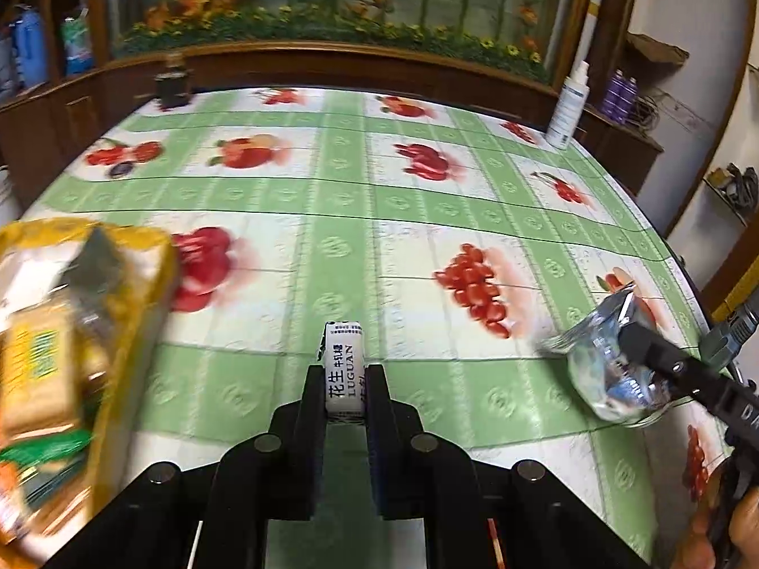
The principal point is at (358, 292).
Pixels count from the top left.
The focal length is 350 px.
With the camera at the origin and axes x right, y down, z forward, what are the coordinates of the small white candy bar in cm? 0.0, 2.7, 11.3
